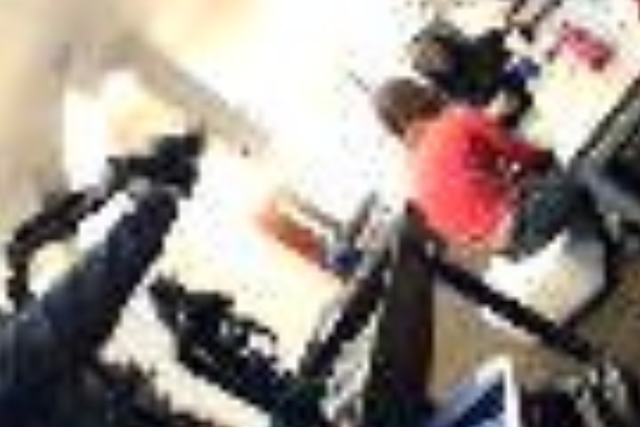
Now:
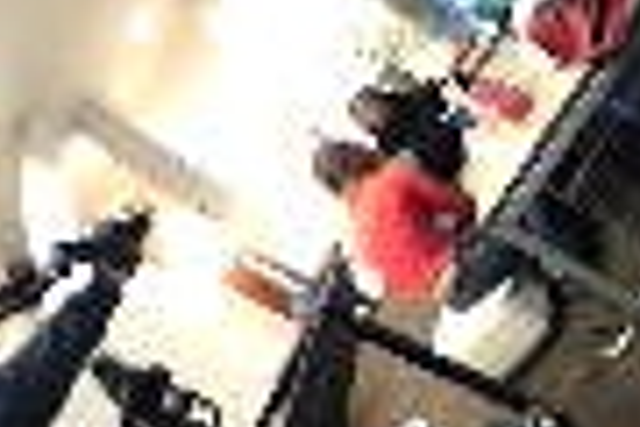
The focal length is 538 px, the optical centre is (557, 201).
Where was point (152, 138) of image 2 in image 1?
[195, 78]
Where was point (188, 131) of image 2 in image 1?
[232, 74]
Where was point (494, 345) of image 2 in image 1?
[548, 297]
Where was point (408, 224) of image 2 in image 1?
[474, 168]
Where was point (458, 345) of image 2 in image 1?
[516, 293]
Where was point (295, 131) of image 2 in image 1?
[341, 77]
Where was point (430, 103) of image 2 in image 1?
[491, 52]
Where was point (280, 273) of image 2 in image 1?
[314, 221]
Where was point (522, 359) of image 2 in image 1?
[574, 314]
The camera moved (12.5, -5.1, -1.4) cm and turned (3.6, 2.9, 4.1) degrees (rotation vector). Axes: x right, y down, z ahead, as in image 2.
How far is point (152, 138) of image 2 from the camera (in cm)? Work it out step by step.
Match in image 1: (195, 78)
Lens distortion: too large to triangulate
Estimated depth ≈ 510.2 cm
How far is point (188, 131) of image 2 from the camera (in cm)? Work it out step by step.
Match in image 1: (232, 74)
Lens distortion: too large to triangulate
Estimated depth ≈ 526.3 cm
